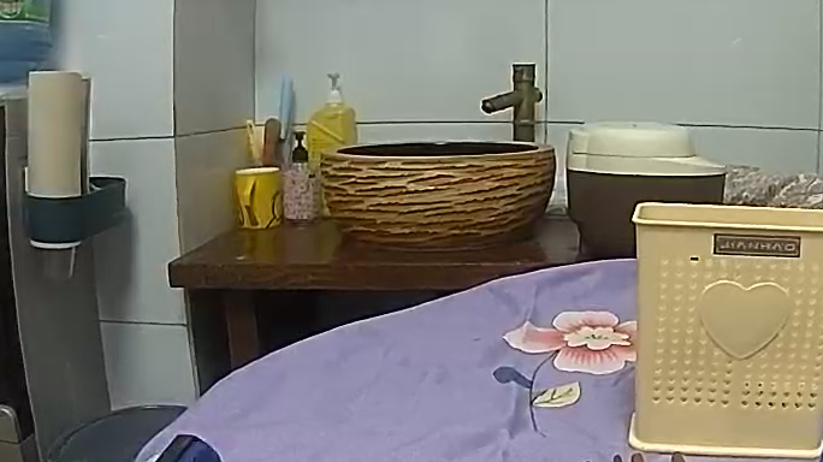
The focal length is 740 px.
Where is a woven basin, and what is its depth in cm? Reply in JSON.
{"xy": [415, 191], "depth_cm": 104.1}
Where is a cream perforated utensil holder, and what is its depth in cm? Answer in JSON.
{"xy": [744, 289], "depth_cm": 43.0}
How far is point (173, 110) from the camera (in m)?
1.034
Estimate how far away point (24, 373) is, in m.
0.836
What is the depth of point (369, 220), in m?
1.081
